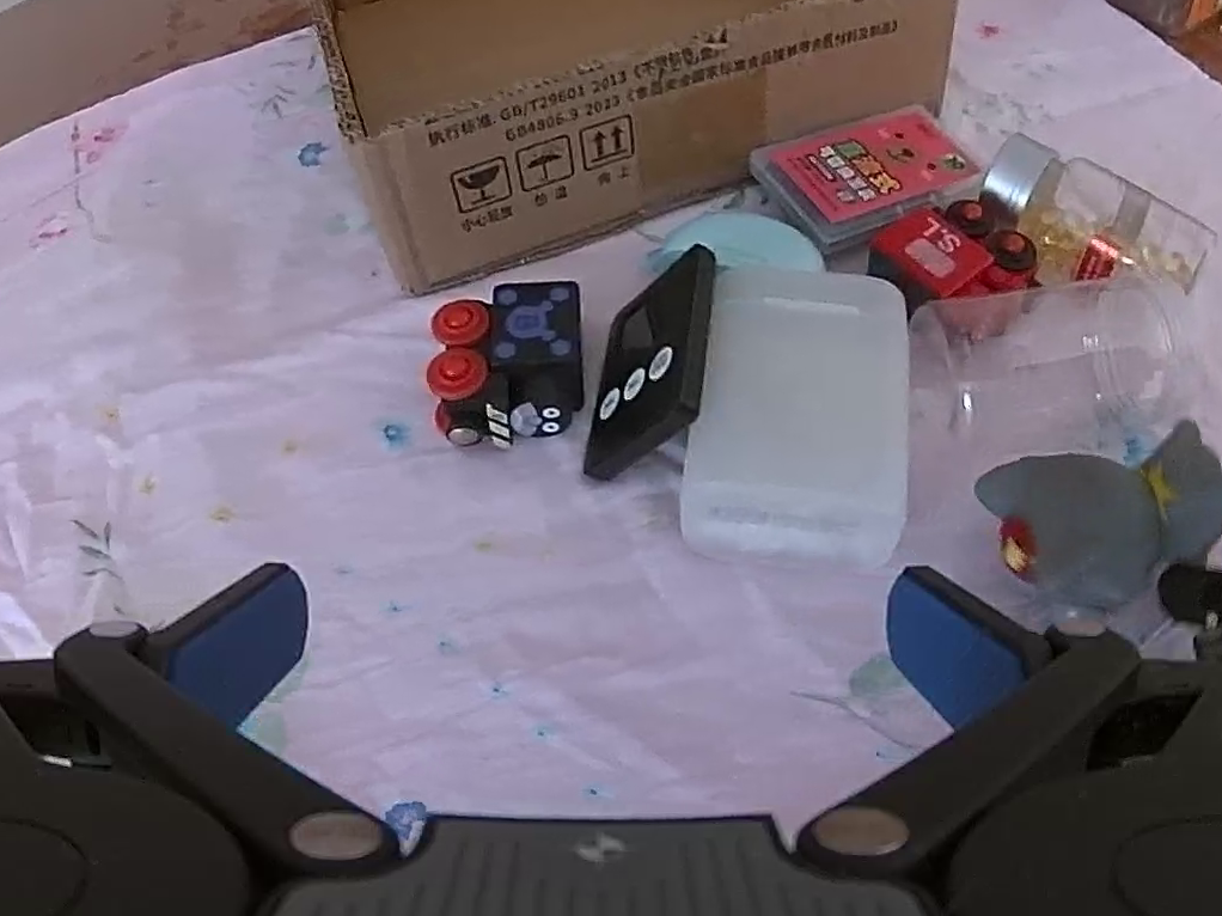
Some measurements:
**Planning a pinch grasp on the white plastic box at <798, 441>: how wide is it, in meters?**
0.060 meters

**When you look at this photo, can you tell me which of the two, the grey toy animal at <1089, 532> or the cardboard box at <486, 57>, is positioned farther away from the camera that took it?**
The cardboard box

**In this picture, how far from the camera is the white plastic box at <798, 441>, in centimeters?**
24.0 centimeters

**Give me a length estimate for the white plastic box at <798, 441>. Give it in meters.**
0.087 meters

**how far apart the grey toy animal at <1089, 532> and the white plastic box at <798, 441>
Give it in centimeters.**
8.6 centimeters

